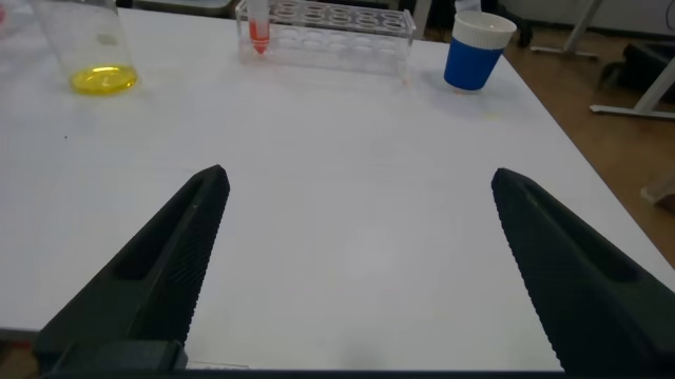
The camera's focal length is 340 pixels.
Question: Could you estimate how far the surface at 273,96 is from the camera, in inches? Just the number.
Answer: 17.2

Question: Is the surface at 362,65 nearer than 31 inches to the camera or not? (Y/N)
Answer: Y.

Question: Which one is farther, camera-wise: the surface at 238,262 or the surface at 234,117?
Answer: surface at 234,117

Question: how far away is the surface at 622,88 from the camera in this shot
Answer in inches. Just the number.
Answer: 91.9

Question: Where along the depth axis is the surface at 50,234, counting from the camera, in inches? Just the number.
Answer: 10.3

